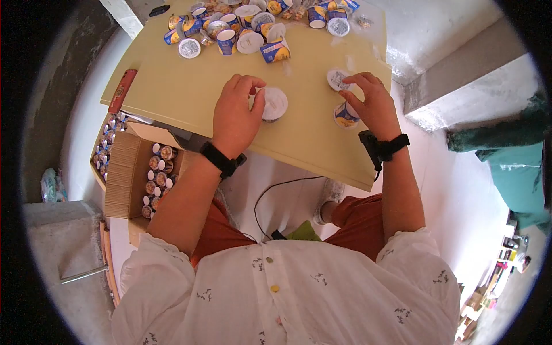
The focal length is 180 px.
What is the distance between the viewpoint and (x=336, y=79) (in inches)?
15.09

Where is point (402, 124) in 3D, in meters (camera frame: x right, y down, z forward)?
(0.740, -0.303, 0.942)

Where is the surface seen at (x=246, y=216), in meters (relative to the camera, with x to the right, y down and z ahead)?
(-0.192, 0.206, 0.782)

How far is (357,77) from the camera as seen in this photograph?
0.965ft

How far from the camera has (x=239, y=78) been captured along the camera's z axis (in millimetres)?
253

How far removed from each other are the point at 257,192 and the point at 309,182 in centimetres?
24.5

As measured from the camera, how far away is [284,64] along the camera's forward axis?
39.1 cm

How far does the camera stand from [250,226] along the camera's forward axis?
2.537 ft

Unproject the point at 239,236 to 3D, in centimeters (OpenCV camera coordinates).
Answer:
(-12.2, 16.5, 41.4)

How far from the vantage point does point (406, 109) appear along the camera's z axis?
89.8 cm

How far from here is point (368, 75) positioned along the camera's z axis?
282 mm

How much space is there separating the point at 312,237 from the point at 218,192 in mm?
482

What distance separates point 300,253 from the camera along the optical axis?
26.1cm

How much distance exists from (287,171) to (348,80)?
0.559 metres

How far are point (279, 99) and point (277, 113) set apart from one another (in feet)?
0.098

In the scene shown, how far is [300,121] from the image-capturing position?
39.7cm

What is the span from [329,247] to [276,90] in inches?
12.38
